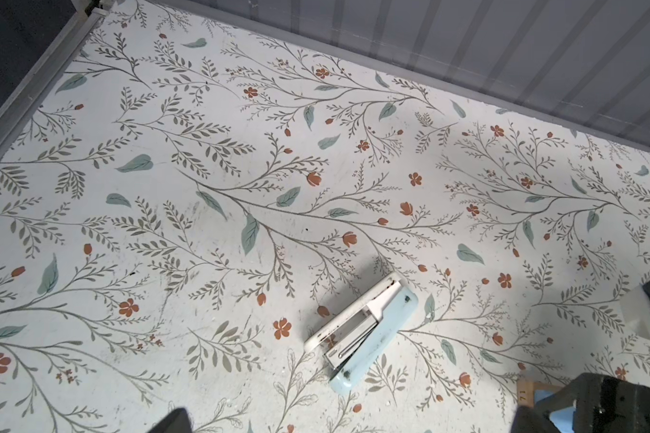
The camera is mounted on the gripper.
<question>Is the stapler located at x=360, y=335 located on the left relative to the gripper in this image?</question>
<answer>No</answer>
<question>Please estimate how far the stapler located at x=360, y=335 lies ahead of the gripper tips along its pointing axis.</question>
<answer>5.8 in</answer>
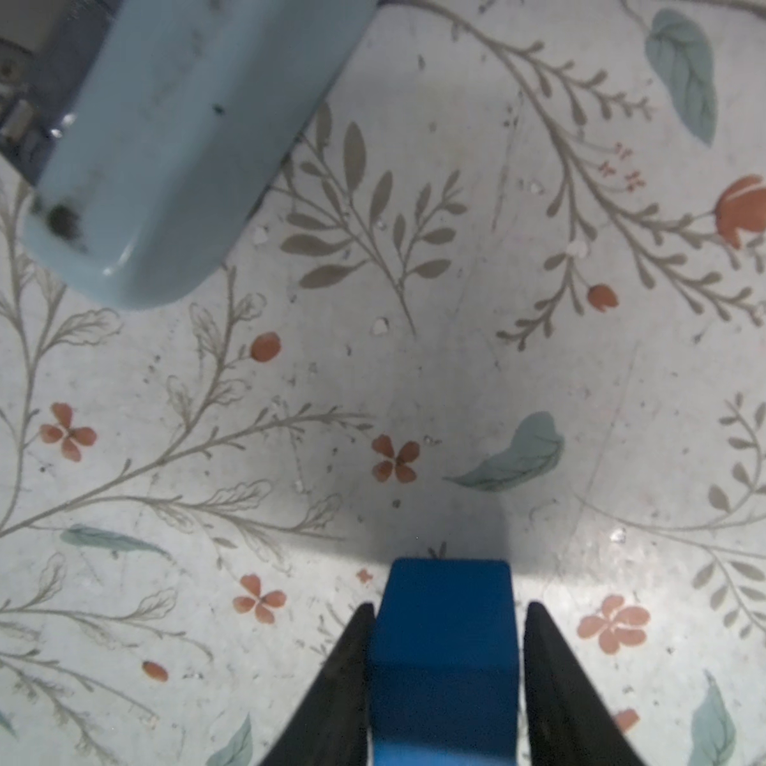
<question>Is the pale blue stapler located at x=152, y=145 located on the left relative to the gripper in this image?</question>
<answer>Yes</answer>
<question>Please estimate how far the pale blue stapler located at x=152, y=145 lies ahead of the gripper tips along its pointing axis.</question>
<answer>0.4 in</answer>
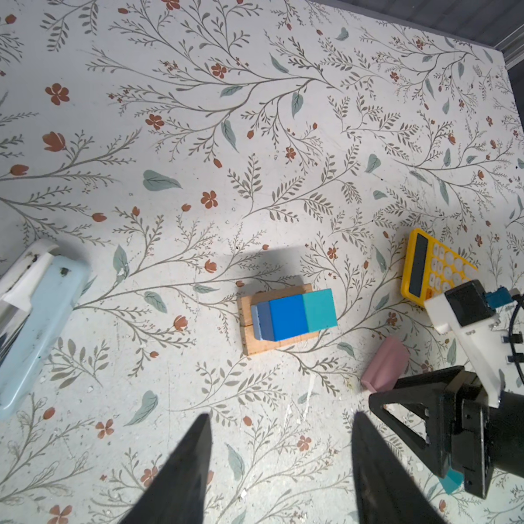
<question>Is the yellow calculator located at x=435, y=267 located on the left relative to the gripper in this image?</question>
<answer>No</answer>
<question>Please estimate how far the stapler located at x=1, y=327 lies ahead of the gripper tips along its pointing axis.</question>
<answer>3.6 in</answer>
